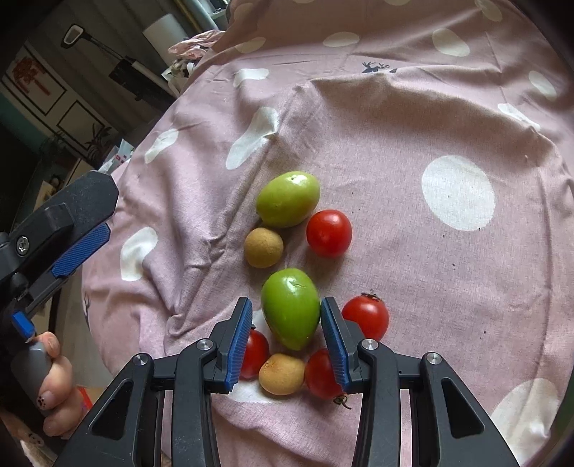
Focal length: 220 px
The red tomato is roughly 2.8 cm across.
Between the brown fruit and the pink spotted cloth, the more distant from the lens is the pink spotted cloth.
